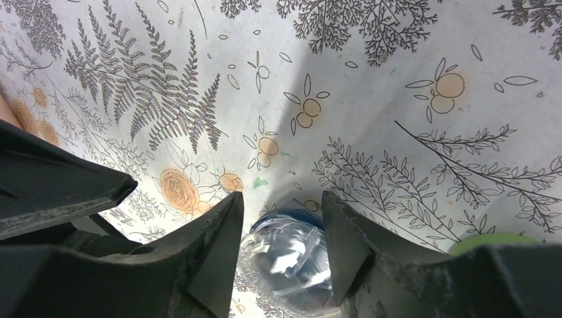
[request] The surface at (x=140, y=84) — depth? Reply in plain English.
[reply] The surface at (x=140, y=84) appears at a camera distance of 196 millimeters.
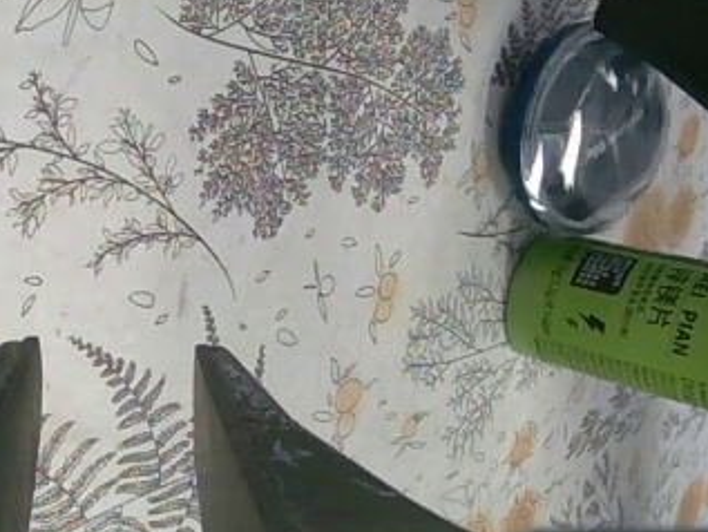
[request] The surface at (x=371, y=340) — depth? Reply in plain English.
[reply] The surface at (x=371, y=340) appears at a camera distance of 316 millimeters.
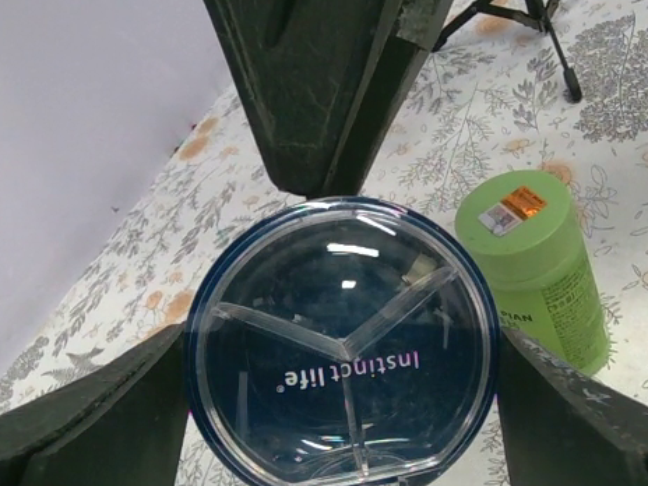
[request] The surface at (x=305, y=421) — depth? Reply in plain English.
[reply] The surface at (x=305, y=421) appears at a camera distance of 132 millimeters.
